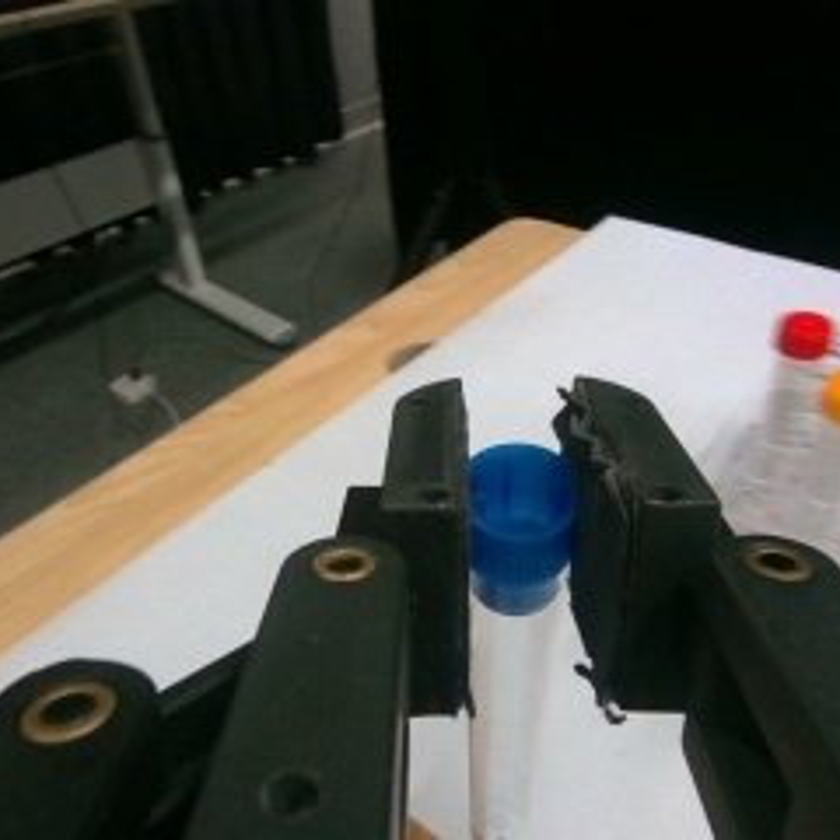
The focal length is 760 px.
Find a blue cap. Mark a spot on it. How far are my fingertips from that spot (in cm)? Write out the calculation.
Where the fingertips would meet: pixel (508, 471), depth ≈ 11.4 cm
Blue cap: pixel (523, 498), depth ≈ 9.0 cm
Ahead = object depth - fingertip depth = 9.0 - 11.4 = -2.4 cm
Right of the fingertips ≈ 0.0 cm
Down from the fingertips ≈ 0.2 cm
Distance = √(ahead² + right² + down²) = √((-2.4)² + 0.0² + 0.2²) = 2.4 cm
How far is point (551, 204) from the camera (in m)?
1.41
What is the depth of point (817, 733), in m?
0.05
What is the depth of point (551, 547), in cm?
8.6
